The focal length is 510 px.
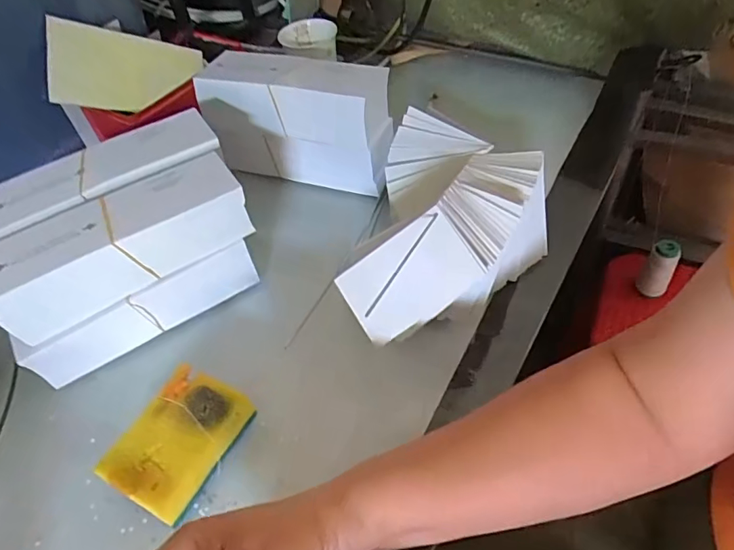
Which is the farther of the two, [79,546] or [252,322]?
[252,322]

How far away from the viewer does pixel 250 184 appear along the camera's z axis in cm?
62.7

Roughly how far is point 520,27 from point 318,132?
318 mm

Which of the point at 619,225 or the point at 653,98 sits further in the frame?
the point at 619,225

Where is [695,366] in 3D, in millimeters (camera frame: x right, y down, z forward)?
(172, 48, 268)

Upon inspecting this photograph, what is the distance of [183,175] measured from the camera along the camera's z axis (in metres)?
0.438

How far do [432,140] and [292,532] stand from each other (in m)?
0.393

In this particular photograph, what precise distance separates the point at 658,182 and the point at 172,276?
0.843m

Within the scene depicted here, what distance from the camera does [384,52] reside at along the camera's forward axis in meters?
0.757

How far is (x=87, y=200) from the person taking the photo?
0.427 m

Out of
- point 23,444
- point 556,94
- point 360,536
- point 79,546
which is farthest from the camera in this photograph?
point 556,94

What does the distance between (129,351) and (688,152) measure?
0.821 meters

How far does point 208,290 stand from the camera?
1.568 ft

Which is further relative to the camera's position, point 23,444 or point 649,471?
point 23,444

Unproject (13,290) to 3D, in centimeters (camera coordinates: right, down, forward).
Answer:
(-25.5, 1.1, 36.8)

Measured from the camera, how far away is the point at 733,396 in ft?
0.860

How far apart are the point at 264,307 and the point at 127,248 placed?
148 millimetres

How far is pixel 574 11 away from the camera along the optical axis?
59.7cm

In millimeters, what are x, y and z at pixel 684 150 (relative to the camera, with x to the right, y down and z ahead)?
(489, -191, 785)

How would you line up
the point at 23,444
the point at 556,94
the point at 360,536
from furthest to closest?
1. the point at 556,94
2. the point at 23,444
3. the point at 360,536

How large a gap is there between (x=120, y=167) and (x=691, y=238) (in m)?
1.041

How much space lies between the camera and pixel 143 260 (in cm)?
41.2

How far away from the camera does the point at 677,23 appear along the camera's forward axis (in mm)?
546
